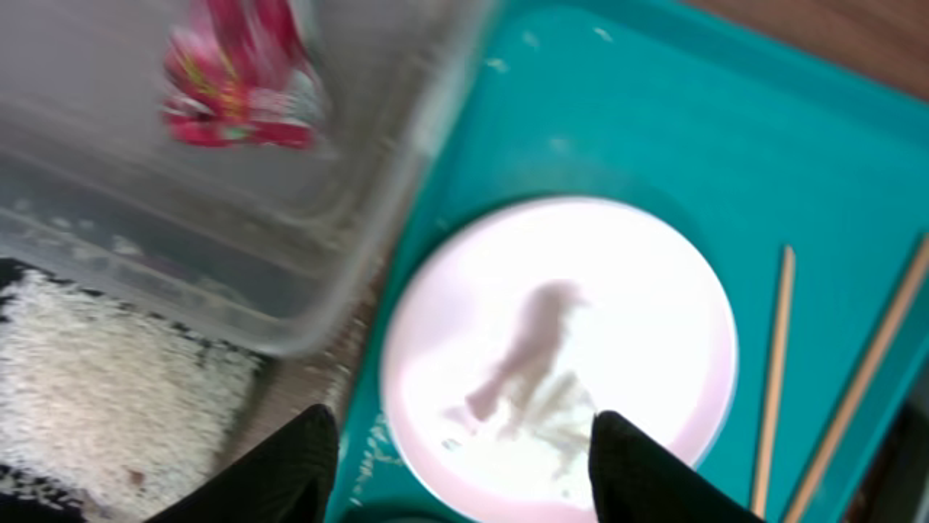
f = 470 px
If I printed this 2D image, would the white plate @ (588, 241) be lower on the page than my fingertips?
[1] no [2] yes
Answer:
[1] no
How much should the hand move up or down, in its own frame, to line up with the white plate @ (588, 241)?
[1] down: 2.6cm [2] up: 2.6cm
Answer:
[1] down: 2.6cm
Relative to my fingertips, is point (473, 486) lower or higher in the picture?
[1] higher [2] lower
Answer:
[2] lower
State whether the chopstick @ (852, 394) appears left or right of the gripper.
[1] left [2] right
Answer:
[2] right
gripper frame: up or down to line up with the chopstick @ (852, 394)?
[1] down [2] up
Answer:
[1] down
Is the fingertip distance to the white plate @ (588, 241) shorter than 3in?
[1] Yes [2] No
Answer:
[2] No
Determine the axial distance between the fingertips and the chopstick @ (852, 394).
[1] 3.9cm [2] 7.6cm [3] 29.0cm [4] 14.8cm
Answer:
[4] 14.8cm
